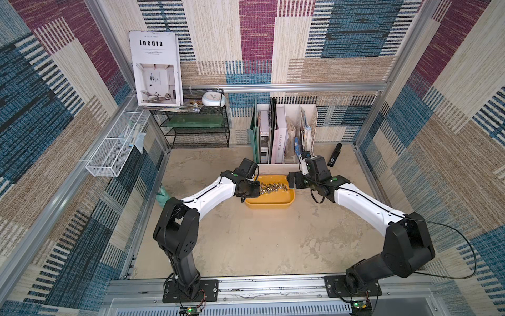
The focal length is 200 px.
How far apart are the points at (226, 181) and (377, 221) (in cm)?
42.9
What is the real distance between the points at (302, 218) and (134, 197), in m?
0.794
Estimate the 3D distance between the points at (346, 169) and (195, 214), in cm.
93.2
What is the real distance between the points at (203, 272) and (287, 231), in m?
0.389
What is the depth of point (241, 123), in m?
1.148
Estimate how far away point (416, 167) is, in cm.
82.4
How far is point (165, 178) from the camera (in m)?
1.084
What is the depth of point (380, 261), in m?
0.522
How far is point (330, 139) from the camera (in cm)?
125.4
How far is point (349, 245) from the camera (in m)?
0.853
